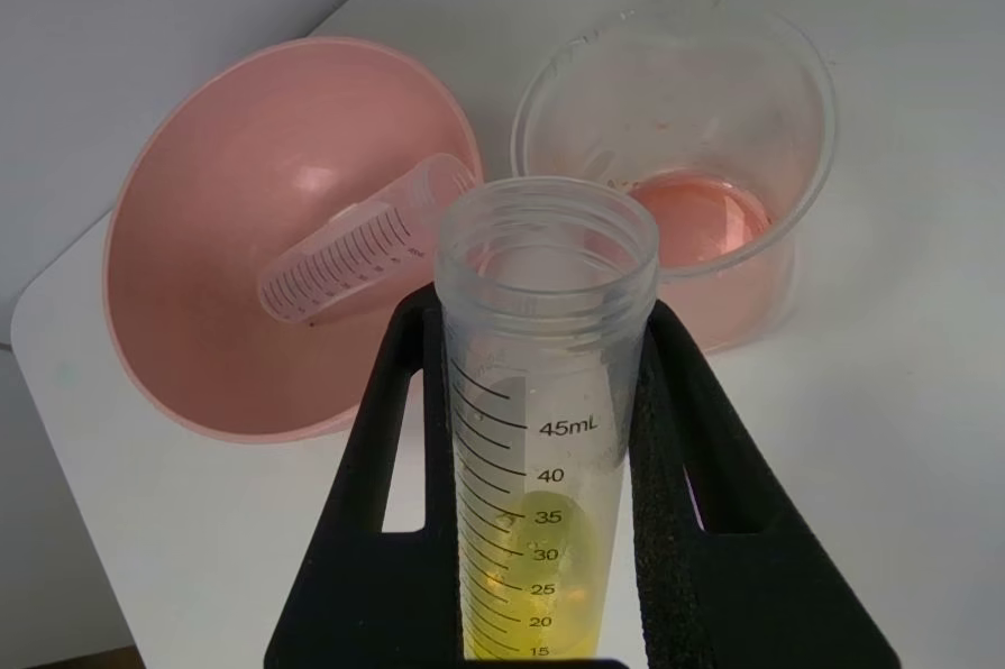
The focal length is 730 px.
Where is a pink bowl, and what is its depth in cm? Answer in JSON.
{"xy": [328, 112], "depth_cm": 29.5}
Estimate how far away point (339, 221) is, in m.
0.268
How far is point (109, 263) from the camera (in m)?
0.271
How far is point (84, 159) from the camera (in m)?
0.347
